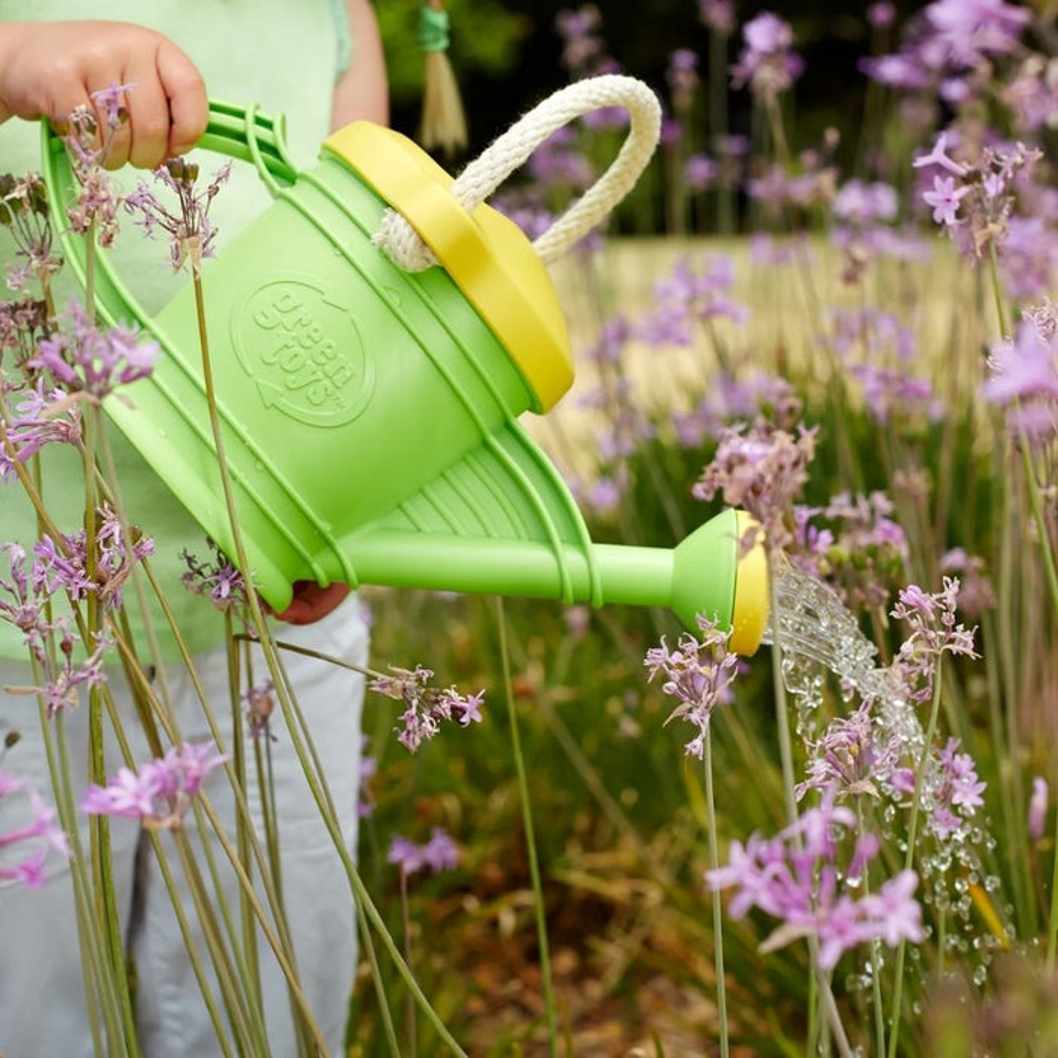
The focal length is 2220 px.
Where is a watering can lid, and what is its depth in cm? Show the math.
Location: (469, 254)
Edges: (357, 121), (572, 381)
Apparent span = √((572 - 357)² + (381 - 121)²) = 337 px
Physical span ≈ 11.2 cm
Depth = focal length × physical span / apparent span = 2220 × 11.2 / 337 = 73.8 cm
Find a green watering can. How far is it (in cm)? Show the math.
Location: (401, 378)
Edges: (50, 142), (757, 644)
Apparent span = √((757 - 50)² + (644 - 142)²) = 867 px
Physical span ≈ 29.2 cm
Depth = focal length × physical span / apparent span = 2220 × 29.2 / 867 = 74.8 cm
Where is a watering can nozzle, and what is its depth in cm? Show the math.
Location: (588, 570)
Edges: (340, 549), (767, 585)
Apparent span = √((767 - 340)² + (585 - 549)²) = 429 px
Physical span ≈ 14.4 cm
Depth = focal length × physical span / apparent span = 2220 × 14.4 / 429 = 74.5 cm
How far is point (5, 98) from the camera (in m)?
0.74
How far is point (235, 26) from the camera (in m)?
0.91
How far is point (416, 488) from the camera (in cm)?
77.1
